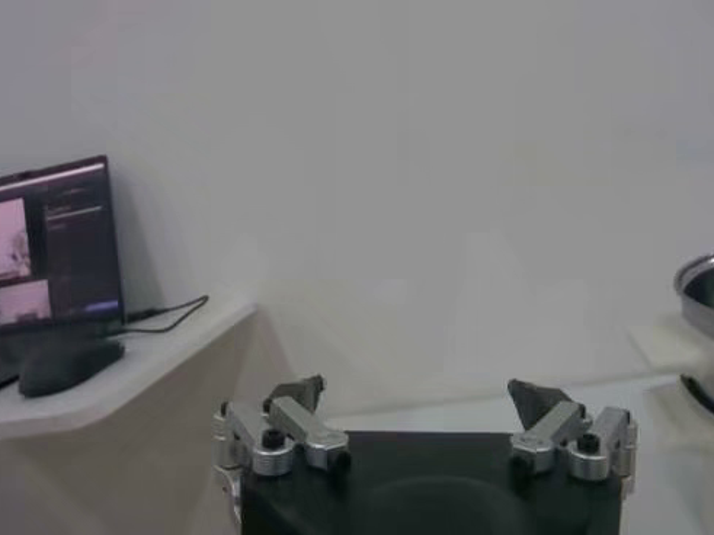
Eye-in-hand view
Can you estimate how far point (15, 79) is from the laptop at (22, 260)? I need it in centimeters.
My estimate is 27.1 centimeters.
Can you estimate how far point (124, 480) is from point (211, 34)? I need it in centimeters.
My estimate is 73.3 centimeters.
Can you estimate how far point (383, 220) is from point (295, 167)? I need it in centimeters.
My estimate is 14.5 centimeters.
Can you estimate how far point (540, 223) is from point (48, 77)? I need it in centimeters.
My estimate is 74.6 centimeters.
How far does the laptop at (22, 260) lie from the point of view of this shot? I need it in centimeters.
Approximately 74.8 centimeters.
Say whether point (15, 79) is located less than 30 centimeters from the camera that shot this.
No.
